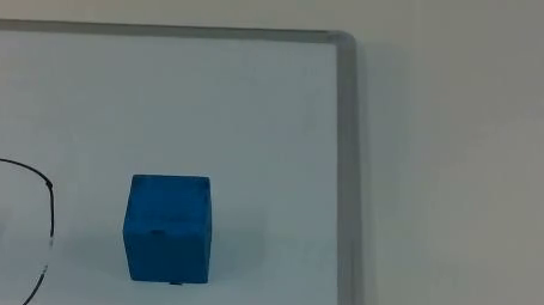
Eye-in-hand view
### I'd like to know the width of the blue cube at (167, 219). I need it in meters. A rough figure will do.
Around 0.05 m, I'd say.

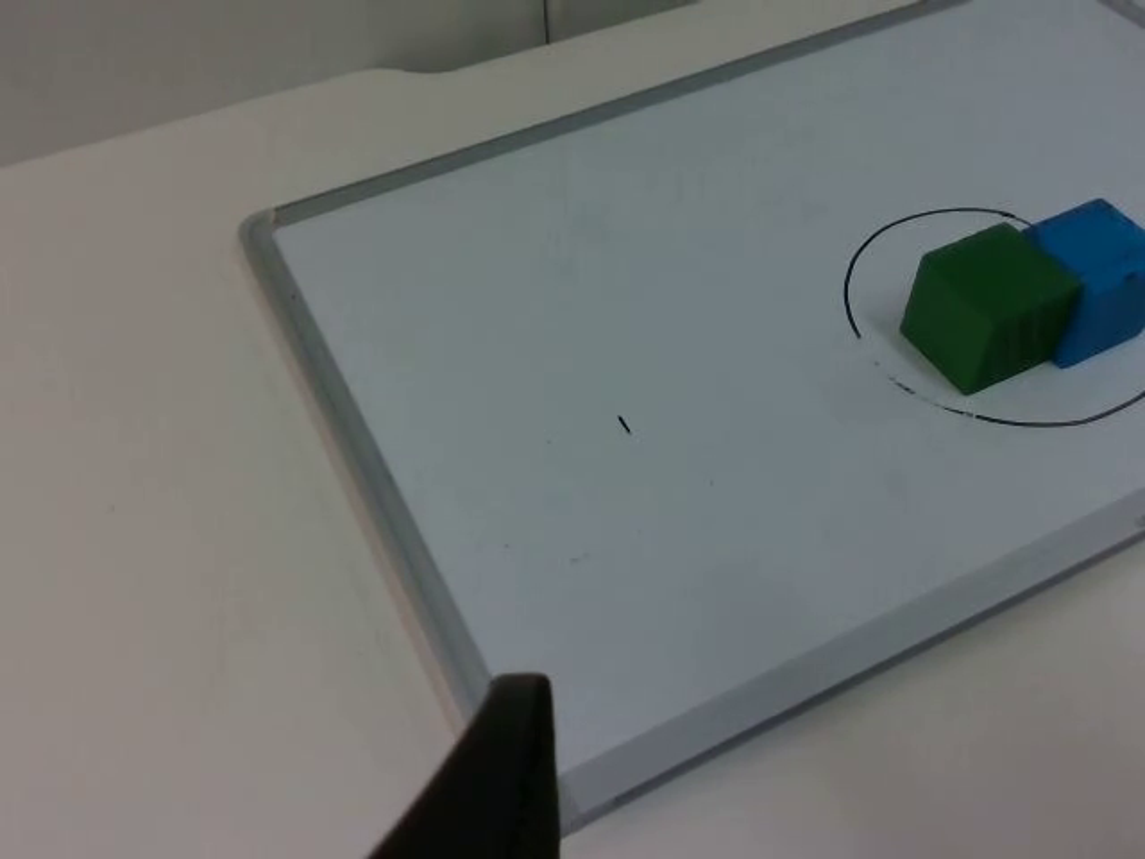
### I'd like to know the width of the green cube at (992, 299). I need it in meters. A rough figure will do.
Around 0.07 m, I'd say.

